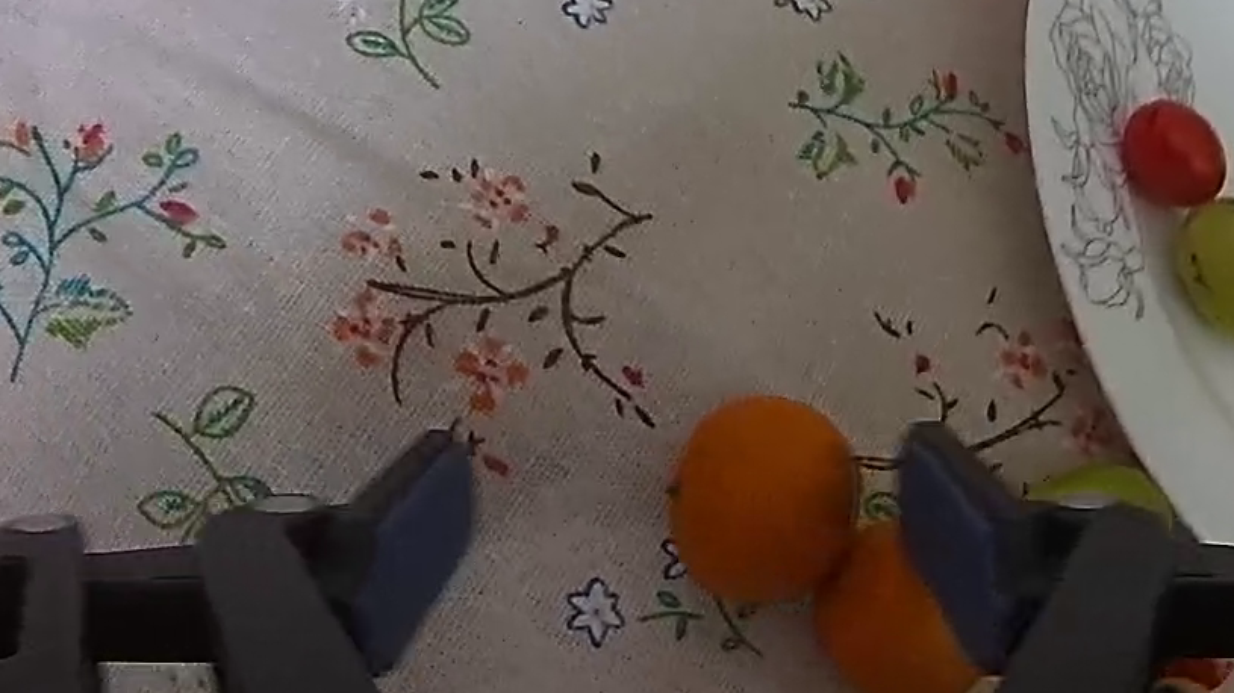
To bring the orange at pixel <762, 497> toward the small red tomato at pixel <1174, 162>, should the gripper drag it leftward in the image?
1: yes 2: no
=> 2: no
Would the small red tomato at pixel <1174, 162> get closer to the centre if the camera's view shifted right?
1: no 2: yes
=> 2: yes
